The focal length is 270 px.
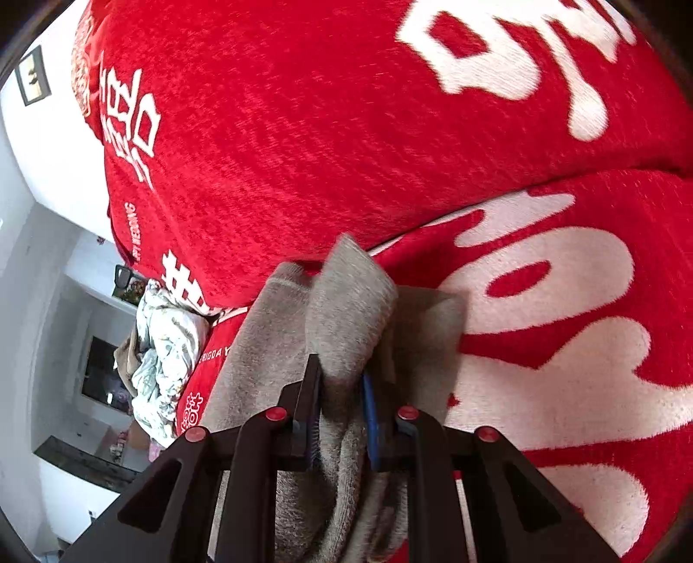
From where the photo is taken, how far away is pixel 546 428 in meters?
0.08

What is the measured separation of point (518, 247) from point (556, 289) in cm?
4.4

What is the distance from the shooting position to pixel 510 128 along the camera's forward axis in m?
0.10

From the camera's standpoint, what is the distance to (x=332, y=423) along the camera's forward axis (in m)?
0.10

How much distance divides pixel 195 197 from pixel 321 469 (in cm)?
31.0

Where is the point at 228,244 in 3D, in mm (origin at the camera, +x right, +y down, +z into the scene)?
(-142, -66, 313)

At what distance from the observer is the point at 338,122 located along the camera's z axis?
13.7cm

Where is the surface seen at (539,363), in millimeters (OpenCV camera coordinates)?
(99, 34, 101)

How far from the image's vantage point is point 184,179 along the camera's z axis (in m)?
0.26

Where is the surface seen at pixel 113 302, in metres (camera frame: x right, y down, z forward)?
(-2.663, 0.079, 2.290)

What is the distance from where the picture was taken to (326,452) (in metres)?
0.10

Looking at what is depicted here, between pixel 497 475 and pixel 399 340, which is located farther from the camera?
pixel 399 340

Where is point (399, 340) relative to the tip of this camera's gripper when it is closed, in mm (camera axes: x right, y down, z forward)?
(38, -8, 39)

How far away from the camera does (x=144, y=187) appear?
0.37 m

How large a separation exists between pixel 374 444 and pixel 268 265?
278 mm

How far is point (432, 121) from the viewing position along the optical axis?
0.379ft

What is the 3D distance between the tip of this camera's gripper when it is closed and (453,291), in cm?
9.5

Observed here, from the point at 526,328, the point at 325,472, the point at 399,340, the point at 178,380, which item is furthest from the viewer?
the point at 178,380

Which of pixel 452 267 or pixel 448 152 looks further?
pixel 452 267

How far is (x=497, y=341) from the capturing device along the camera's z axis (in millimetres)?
128

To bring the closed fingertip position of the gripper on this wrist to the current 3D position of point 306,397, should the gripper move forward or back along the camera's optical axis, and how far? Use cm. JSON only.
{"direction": "back", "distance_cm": 4.2}

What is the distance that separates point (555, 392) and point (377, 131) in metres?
0.17

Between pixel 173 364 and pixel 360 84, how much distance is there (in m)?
0.93

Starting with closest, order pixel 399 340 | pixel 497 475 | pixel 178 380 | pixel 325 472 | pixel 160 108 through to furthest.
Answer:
pixel 497 475 → pixel 325 472 → pixel 399 340 → pixel 160 108 → pixel 178 380

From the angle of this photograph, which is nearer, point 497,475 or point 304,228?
point 497,475

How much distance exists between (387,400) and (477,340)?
0.08 metres

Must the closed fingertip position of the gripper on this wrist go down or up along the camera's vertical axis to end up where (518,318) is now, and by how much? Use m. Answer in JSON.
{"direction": "up", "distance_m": 0.024}
